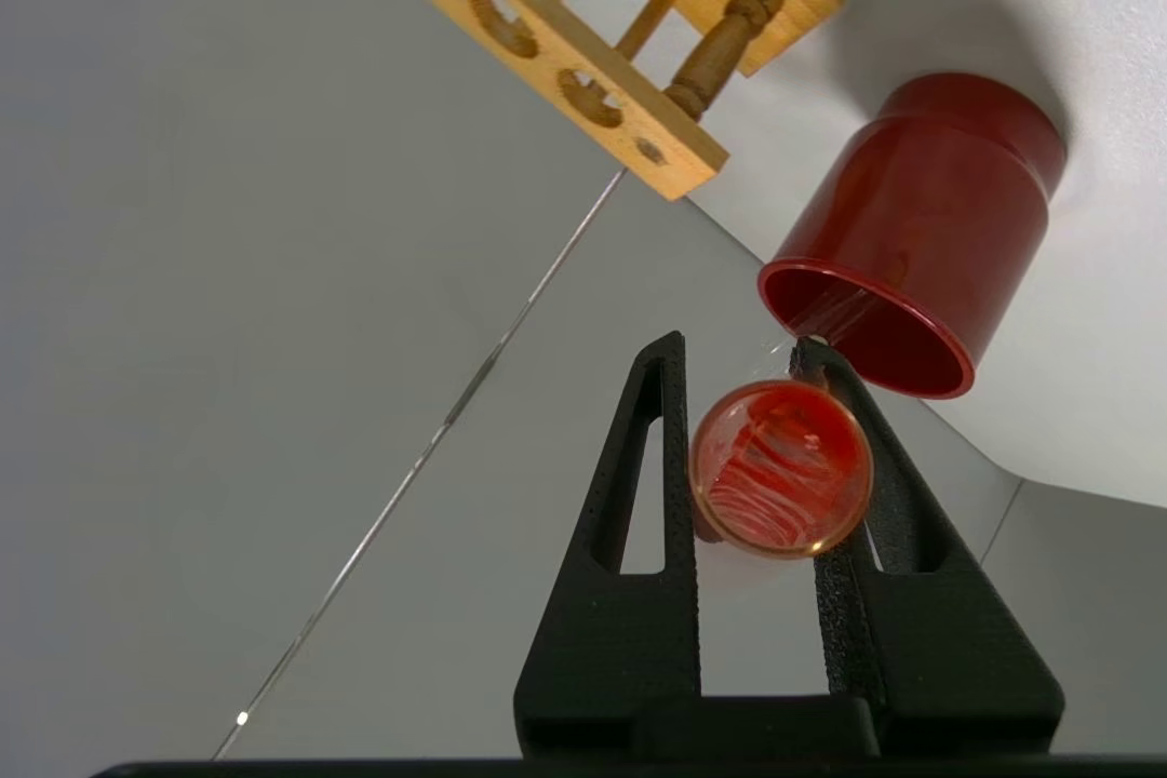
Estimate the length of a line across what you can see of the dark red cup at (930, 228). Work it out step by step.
True span ≈ 7.3 cm
Endpoints: (833, 166), (1018, 284)
Span in the image = √((1018 − 833)² + (284 − 166)²) = 219 px
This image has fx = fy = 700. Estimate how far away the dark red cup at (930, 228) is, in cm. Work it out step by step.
Distance from the camera = focal length × true span ÷ span in the image = 700 × 7.3 ÷ 219 = 23.3 cm
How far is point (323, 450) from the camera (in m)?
0.371
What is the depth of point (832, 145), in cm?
31.0
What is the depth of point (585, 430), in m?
0.427
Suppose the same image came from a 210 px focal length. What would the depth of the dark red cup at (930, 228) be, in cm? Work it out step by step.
Distance from the camera = focal length × true span ÷ span in the image = 210 × 7.3 ÷ 219 = 7.0 cm
